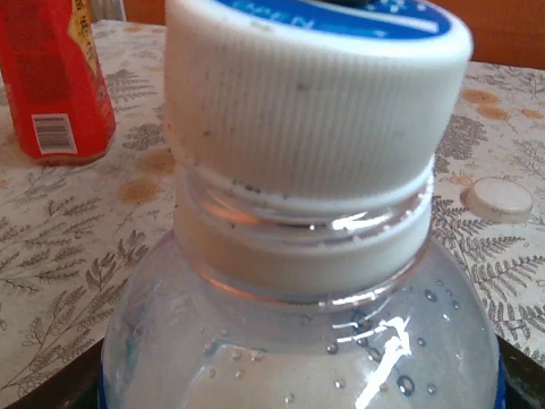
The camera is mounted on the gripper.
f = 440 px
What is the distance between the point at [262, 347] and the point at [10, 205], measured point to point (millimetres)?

about 280 millimetres

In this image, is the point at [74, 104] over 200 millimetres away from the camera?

yes

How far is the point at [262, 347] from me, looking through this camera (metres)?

about 0.069 metres

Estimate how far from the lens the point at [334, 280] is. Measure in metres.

about 0.068 metres

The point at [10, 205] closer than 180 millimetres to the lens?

no

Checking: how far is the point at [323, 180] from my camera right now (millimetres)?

about 60 millimetres

